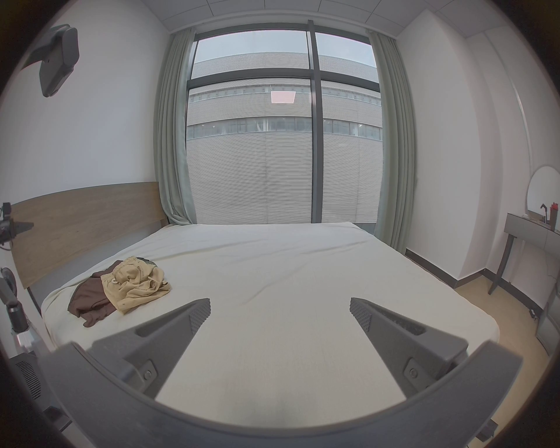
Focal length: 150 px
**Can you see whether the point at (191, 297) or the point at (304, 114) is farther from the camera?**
the point at (304, 114)

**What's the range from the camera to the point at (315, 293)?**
0.52 m

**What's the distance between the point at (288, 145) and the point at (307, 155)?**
0.22 m

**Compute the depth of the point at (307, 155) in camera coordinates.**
1.48 m

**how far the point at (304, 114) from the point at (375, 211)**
1.29 m

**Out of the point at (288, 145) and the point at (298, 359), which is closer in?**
the point at (298, 359)

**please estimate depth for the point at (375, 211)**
1.51 m

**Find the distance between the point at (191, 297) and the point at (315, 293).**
0.46 m

